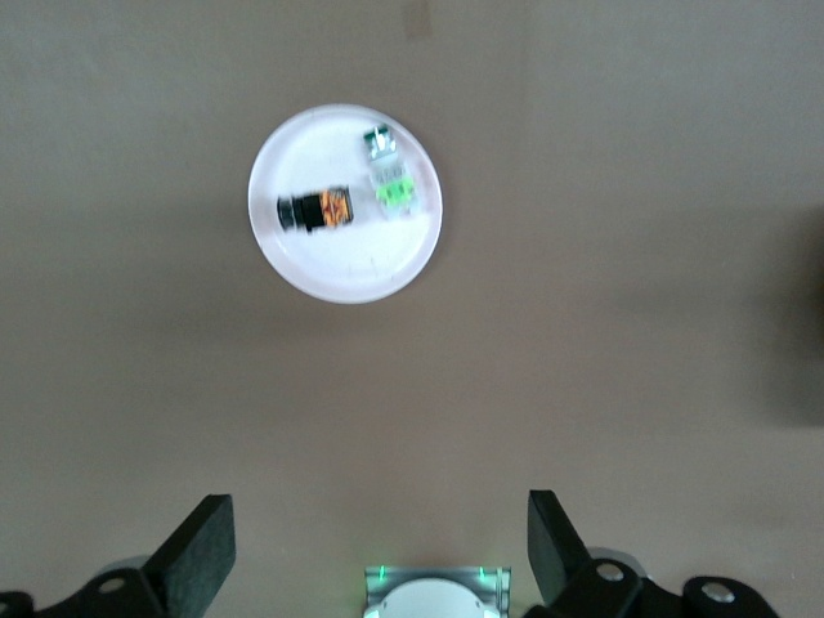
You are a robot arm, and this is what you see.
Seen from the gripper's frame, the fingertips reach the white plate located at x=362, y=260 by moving 0.04m left, 0.09m up and 0.35m forward.
